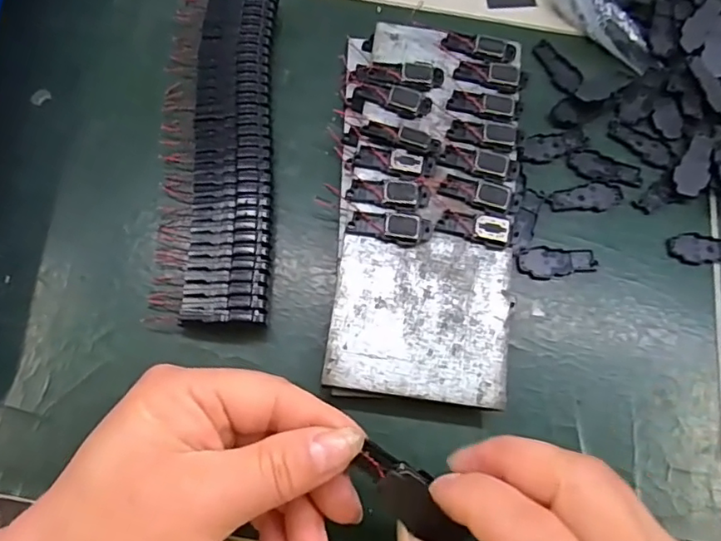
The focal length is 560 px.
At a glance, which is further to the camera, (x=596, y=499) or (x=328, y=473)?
(x=328, y=473)

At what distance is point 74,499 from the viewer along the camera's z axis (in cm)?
16.6

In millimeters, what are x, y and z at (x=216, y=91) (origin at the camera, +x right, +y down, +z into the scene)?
(-75, -93, 290)

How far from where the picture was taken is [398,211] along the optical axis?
268 mm

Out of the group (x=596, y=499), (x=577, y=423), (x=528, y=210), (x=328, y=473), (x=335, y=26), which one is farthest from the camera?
(x=335, y=26)

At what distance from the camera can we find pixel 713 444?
255 mm

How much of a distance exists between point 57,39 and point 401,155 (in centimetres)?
20.6

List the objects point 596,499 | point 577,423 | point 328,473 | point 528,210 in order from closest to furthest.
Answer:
point 596,499
point 328,473
point 577,423
point 528,210

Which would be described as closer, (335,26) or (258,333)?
(258,333)

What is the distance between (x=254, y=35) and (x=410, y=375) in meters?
0.198

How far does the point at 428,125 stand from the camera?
0.287 meters

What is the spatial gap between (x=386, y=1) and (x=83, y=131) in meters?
0.188

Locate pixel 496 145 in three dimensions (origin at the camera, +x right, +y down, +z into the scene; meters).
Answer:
(0.068, -0.063, 0.282)

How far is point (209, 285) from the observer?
0.256 metres

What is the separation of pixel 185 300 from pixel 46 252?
76mm

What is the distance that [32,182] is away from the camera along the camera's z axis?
28.0 cm

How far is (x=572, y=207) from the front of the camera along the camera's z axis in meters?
0.293

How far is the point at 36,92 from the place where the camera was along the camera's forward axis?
0.977ft

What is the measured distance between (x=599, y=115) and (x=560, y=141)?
2.9cm

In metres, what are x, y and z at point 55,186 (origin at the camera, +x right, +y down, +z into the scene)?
(-0.154, -0.042, 0.281)

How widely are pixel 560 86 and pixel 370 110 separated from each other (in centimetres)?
11.3

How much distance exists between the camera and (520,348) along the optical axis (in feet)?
0.876

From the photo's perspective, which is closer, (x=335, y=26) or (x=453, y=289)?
(x=453, y=289)
